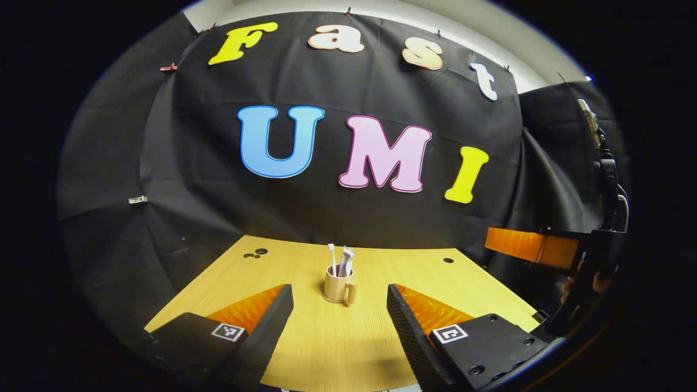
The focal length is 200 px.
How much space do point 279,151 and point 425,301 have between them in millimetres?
713

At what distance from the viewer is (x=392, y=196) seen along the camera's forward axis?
2.618 feet

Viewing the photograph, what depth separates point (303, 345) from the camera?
28.7cm

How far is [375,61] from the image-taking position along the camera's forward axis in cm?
61.4

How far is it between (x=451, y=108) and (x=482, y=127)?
20.8cm

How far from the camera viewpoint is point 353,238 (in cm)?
85.1

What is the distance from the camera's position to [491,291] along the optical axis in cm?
45.8

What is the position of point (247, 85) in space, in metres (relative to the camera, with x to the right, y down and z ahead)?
(-0.403, -0.516, 0.579)

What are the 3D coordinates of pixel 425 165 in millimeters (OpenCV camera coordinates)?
(327, -147, 767)

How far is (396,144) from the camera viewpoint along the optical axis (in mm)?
729

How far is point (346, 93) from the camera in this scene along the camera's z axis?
2.137 feet

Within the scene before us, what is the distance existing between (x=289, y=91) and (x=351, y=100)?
0.246m

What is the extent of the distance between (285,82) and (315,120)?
0.751ft

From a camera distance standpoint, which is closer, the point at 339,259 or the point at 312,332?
the point at 312,332

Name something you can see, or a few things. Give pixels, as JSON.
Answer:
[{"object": "table", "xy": [319, 354]}]

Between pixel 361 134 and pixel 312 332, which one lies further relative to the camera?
pixel 361 134

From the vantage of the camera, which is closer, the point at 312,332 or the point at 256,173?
the point at 312,332

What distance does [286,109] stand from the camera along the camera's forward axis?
0.640m
